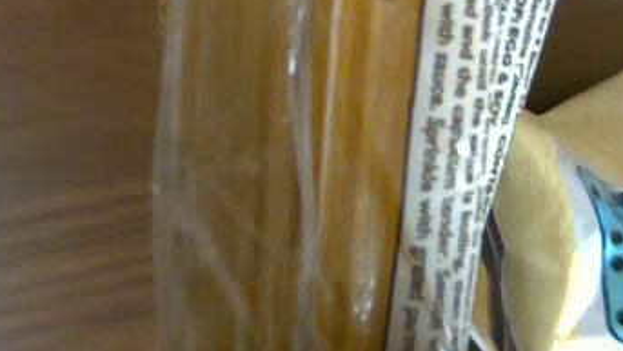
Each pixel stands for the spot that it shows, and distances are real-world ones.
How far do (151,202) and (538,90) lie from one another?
10.5 cm

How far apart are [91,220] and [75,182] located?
1.0cm

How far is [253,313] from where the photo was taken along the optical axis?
68 millimetres

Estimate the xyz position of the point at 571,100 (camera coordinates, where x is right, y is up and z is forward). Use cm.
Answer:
(7.3, 2.1, 16.1)

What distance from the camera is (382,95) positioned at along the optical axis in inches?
2.49

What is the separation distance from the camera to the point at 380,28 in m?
0.062

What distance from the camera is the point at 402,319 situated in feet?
0.214

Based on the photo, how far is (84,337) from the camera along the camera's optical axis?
0.505 feet

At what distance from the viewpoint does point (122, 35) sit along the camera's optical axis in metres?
0.125

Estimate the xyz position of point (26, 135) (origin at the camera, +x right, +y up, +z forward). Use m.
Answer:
(-0.062, 0.009, 0.129)

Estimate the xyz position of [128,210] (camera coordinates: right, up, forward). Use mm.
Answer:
(-43, -8, 142)

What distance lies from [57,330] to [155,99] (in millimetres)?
64

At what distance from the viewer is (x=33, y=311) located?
0.147 m

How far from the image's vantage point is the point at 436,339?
2.61 inches

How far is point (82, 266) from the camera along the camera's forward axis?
14.5cm
